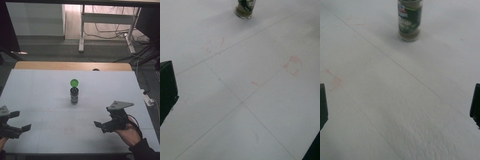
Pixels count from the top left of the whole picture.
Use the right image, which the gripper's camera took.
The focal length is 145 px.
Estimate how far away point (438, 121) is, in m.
0.182
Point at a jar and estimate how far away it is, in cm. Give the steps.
Position in the image: (410, 21)
Edges: (398, 21), (420, 21)
Apparent size = 420 − 398 = 22 px
Actual size ≈ 3.5 cm
Depth = focal length × actual size / apparent size = 145 × 3.5 / 22 = 23.1 cm
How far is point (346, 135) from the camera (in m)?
0.185
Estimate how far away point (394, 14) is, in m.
0.312
